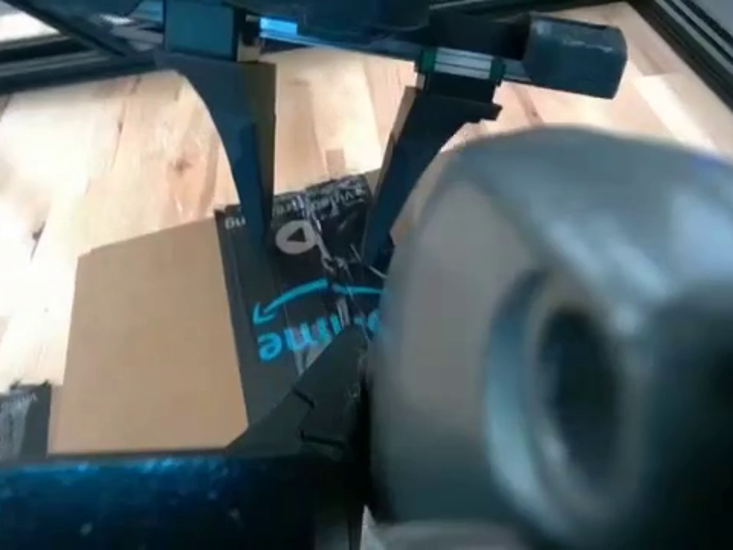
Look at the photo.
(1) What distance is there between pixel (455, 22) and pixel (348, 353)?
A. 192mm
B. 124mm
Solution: B
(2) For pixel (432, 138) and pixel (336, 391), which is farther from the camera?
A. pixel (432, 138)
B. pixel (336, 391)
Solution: A
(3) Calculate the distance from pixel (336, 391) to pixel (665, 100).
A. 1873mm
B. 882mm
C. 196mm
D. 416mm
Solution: D
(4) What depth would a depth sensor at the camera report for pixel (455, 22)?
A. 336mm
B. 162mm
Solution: B
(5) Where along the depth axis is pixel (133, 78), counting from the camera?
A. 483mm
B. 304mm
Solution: A
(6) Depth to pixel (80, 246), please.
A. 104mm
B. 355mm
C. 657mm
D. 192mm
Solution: B
